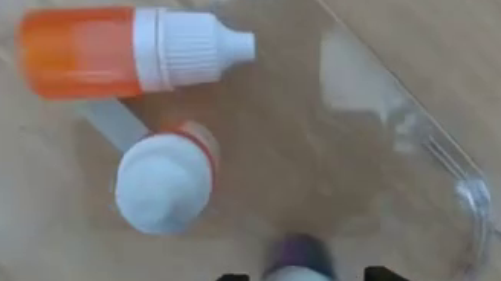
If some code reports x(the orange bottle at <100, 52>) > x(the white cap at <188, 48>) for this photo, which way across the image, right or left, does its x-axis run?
left

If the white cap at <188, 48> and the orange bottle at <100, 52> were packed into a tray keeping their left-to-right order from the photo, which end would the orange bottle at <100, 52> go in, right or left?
left

